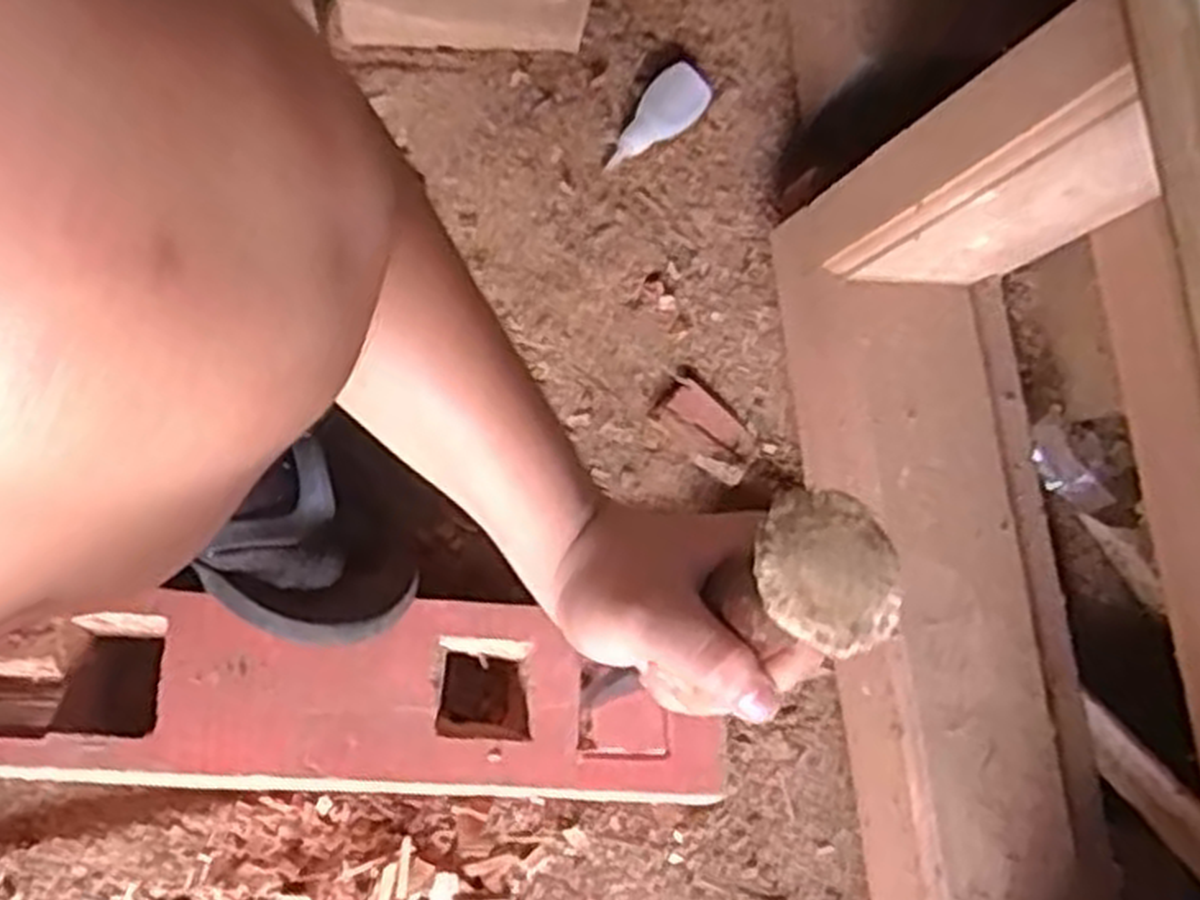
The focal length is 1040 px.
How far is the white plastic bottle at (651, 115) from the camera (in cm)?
65.9
